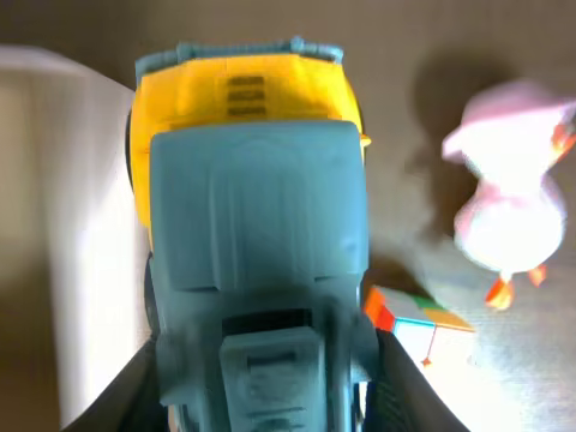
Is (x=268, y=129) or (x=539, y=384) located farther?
(x=539, y=384)

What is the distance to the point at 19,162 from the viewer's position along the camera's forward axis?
232 mm

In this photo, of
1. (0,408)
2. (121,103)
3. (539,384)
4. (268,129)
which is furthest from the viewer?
(539,384)

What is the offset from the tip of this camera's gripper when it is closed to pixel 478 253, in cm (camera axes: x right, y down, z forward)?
(12.4, -1.2, 15.3)

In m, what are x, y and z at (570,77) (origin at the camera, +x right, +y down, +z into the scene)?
(0.180, -0.089, 0.267)

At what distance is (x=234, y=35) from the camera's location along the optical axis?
238 millimetres

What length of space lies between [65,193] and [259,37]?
0.160 m

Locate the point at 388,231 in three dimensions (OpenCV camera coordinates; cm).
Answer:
(6.7, 1.0, 27.1)

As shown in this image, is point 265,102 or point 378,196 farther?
point 378,196

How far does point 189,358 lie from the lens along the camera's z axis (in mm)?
75

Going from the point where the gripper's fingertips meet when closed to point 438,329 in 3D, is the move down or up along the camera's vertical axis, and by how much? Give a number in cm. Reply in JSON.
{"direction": "down", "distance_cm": 3.0}

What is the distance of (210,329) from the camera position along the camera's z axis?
0.074 metres

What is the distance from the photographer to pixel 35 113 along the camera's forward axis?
228mm

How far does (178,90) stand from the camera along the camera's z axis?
0.082 meters

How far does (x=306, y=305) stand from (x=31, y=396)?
28.6 cm

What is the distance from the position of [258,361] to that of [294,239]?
0.95 inches

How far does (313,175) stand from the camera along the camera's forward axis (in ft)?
0.240

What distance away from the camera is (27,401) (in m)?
0.261

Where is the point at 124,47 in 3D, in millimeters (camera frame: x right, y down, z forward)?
(-102, -105, 231)

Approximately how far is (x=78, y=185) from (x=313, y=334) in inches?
8.69

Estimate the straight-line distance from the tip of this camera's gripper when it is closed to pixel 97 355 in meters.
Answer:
0.217

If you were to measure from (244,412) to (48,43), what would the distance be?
0.251 m

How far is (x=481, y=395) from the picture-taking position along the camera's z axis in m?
0.301

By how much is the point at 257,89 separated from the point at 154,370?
60 mm

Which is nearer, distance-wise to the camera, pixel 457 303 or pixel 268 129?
pixel 268 129

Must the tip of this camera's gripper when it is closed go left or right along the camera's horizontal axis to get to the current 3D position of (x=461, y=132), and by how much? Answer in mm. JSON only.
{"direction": "right", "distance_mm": 109}

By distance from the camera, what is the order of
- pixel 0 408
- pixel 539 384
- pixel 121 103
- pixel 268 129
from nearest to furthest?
pixel 268 129 → pixel 121 103 → pixel 0 408 → pixel 539 384
